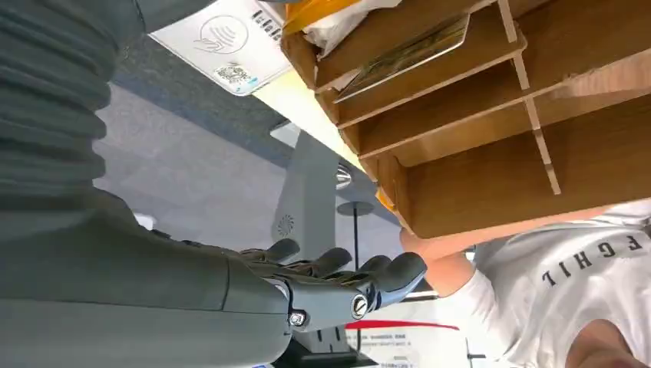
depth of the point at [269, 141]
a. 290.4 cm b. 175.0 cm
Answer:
b
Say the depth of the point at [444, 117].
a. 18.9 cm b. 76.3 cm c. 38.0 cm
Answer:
a
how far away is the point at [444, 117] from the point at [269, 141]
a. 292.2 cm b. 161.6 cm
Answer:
b
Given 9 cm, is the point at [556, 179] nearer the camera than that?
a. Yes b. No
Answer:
b
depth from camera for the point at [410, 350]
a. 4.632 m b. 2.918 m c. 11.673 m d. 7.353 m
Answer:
a
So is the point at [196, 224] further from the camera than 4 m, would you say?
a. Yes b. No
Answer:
b
